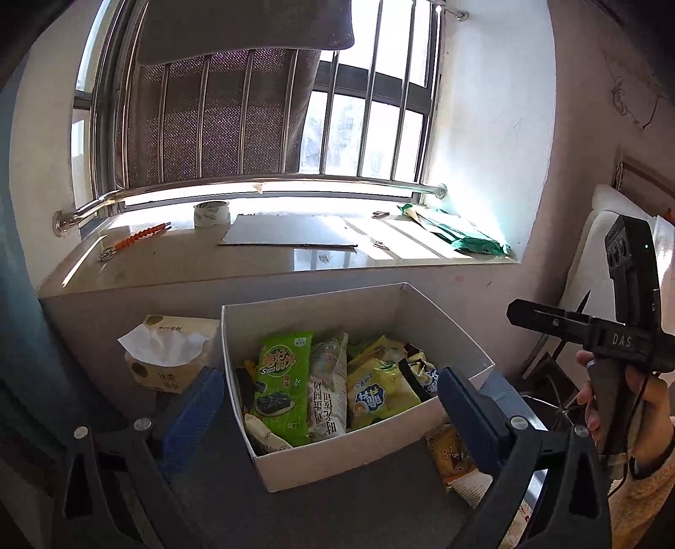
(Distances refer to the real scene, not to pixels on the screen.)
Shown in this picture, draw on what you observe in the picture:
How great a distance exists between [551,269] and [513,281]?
29.0cm

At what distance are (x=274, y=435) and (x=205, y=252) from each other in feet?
1.156

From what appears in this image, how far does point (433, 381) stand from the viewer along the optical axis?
30.3cm

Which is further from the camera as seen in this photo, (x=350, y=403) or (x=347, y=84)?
(x=347, y=84)

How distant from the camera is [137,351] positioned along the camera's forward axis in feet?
0.823

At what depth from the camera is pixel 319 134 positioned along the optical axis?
2.296 feet

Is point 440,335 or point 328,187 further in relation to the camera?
point 328,187

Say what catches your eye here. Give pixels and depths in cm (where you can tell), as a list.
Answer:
- glossy stone sill [274, 262]: 43.3 cm
- barred window [371, 126]

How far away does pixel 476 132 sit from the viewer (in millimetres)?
668

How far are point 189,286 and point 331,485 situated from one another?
0.338 metres

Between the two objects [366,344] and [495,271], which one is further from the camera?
[495,271]

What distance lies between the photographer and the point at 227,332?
327 mm

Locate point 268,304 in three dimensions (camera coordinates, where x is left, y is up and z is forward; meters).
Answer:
(0.084, -0.014, 0.332)

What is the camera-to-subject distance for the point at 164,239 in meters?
0.483

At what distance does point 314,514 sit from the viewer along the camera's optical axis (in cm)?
20.5

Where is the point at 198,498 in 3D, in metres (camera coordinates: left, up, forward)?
(0.150, -0.230, 0.194)

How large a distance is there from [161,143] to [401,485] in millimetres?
939

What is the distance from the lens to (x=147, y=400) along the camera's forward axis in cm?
44.0
